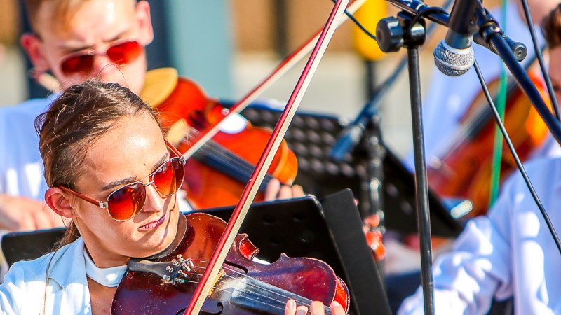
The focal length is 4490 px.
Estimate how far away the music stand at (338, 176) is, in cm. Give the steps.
Edge pixels: (245, 112), (460, 233)
Actual span: about 37.9 cm
Apparent span = sqrt((460 - 245)^2 + (233 - 112)^2) = 247 px
Distance from the camera = focal length * actual span / apparent span = 4490 * 37.9 / 247 = 689.0 cm
